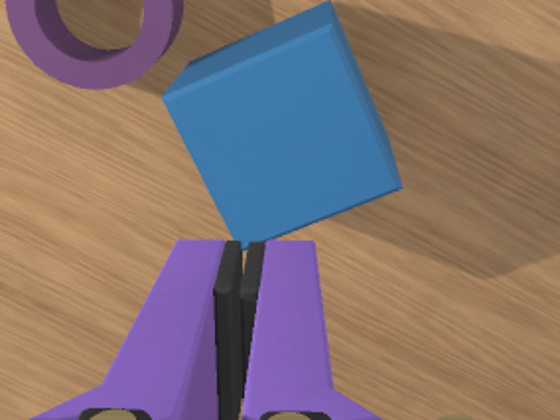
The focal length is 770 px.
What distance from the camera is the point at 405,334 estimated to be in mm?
278

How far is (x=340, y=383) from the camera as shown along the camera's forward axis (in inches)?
11.32

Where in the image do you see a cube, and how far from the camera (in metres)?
(282, 127), 0.200 metres

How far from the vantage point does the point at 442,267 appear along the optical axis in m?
0.267

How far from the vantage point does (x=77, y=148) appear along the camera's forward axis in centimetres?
25.7
